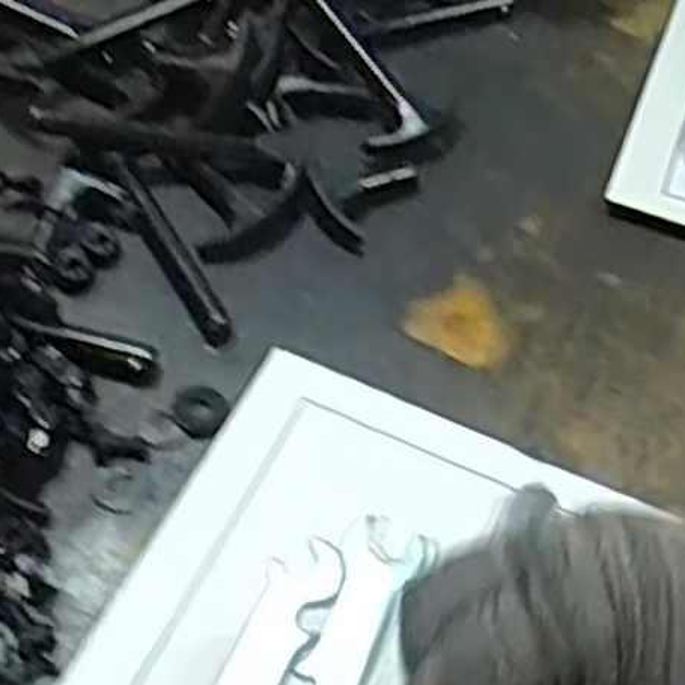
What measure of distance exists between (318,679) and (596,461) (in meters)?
0.14

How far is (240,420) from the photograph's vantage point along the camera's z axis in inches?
16.98

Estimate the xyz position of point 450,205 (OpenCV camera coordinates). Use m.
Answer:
(0.050, -0.063, 0.506)

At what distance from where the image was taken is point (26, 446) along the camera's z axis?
0.41 m

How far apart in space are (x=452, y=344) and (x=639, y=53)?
8.38 inches

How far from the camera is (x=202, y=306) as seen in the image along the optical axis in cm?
45.6

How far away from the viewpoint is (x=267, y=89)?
1.700ft

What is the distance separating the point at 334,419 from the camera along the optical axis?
431 millimetres

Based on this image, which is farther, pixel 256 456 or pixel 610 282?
pixel 610 282

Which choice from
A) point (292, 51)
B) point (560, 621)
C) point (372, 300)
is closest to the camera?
point (560, 621)

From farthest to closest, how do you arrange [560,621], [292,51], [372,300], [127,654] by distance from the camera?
[292,51], [372,300], [127,654], [560,621]

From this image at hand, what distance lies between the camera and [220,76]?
497 millimetres

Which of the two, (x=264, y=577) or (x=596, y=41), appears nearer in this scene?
(x=264, y=577)

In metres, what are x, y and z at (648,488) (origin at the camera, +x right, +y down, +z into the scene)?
(0.117, 0.056, 0.429)

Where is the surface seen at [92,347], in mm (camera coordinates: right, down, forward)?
(-98, 2, 437)

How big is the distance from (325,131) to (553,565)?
0.29 metres

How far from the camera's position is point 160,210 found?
18.93 inches

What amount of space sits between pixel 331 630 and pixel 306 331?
0.13 metres

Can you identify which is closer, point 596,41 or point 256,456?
point 256,456

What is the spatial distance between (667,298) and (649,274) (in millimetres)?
14

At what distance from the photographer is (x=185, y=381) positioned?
1.446 feet

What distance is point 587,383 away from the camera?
0.45 m

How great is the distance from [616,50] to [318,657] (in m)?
0.35
